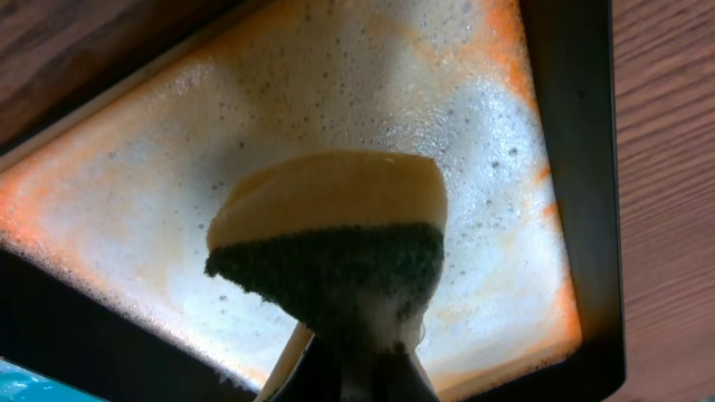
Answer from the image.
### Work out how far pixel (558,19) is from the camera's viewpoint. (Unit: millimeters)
Approx. 94 millimeters

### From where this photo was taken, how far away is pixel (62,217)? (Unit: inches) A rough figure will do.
Approx. 5 inches

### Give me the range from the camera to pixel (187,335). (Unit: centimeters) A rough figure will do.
Approx. 16 centimeters

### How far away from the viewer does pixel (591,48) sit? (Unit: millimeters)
Approx. 88 millimeters

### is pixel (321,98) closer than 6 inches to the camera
Yes

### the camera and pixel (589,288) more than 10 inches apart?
No

